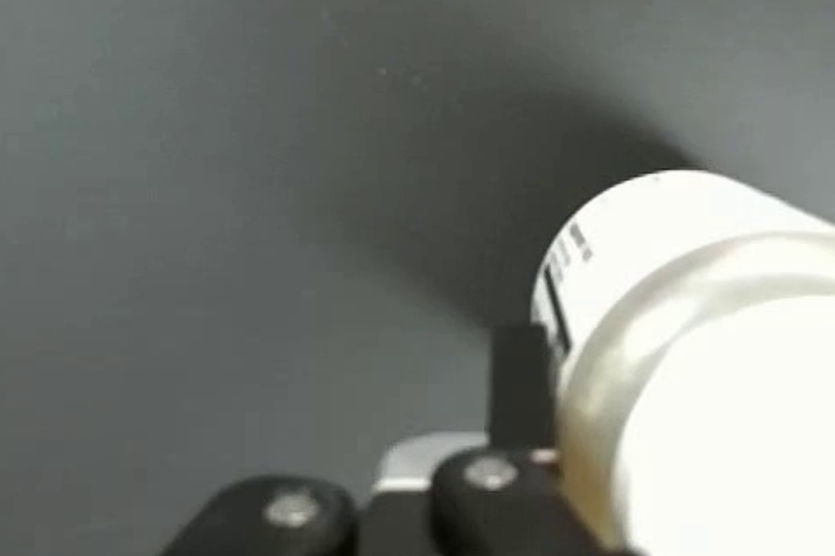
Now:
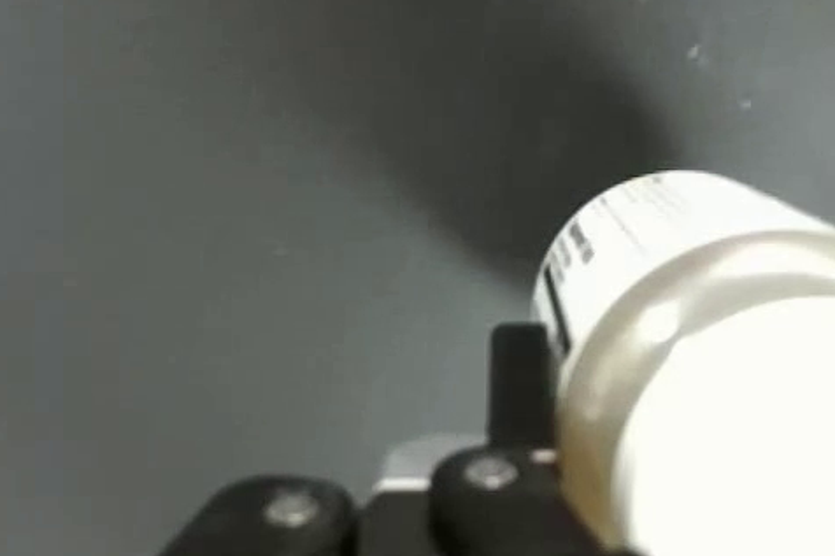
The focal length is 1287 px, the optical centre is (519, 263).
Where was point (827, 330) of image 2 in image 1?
moved
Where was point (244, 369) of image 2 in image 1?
out of view
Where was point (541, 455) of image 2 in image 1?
on the gripper
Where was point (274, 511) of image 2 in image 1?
on the gripper
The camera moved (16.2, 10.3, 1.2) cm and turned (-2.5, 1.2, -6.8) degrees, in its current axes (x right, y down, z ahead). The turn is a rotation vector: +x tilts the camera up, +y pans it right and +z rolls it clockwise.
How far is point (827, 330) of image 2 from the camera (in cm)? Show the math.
Same point in image 1: it moved, so can't triangulate
Estimated depth ≈ 13.7 cm
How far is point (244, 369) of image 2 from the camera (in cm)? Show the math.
Same point in image 1: out of view, so can't triangulate
Estimated depth ≈ 27.5 cm
